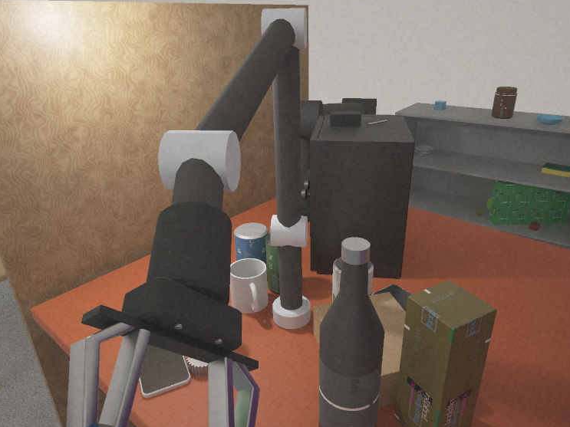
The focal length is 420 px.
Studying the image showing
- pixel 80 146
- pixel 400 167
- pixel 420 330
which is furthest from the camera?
pixel 80 146

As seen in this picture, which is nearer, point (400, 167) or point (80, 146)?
point (400, 167)

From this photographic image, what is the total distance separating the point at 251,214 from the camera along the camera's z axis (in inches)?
48.85

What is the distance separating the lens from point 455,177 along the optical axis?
209.6 cm

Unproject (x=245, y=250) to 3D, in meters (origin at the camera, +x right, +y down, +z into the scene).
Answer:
(-0.084, 0.078, 0.889)

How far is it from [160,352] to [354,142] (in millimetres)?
515

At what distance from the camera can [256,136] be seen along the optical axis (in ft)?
4.11

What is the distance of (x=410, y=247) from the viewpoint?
1.04m

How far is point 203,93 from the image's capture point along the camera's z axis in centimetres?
106.9

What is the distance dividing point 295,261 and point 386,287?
0.26 metres

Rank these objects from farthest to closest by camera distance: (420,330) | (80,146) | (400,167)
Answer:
(80,146) → (400,167) → (420,330)

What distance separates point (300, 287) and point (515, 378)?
37.2 cm

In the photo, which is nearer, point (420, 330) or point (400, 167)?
point (420, 330)

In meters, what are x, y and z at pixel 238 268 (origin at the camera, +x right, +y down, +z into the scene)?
(-0.095, 0.112, 0.851)

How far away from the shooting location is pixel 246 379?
0.977 feet

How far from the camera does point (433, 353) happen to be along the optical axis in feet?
1.61

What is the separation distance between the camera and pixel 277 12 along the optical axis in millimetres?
572

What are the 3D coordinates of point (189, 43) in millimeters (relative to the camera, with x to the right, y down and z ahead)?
(-228, -406, 1000)

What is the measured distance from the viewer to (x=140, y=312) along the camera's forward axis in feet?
0.82

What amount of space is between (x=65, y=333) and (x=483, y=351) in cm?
70.8

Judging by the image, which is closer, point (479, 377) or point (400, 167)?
point (479, 377)

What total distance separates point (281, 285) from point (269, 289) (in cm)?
13.0

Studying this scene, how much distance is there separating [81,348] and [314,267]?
74.8cm
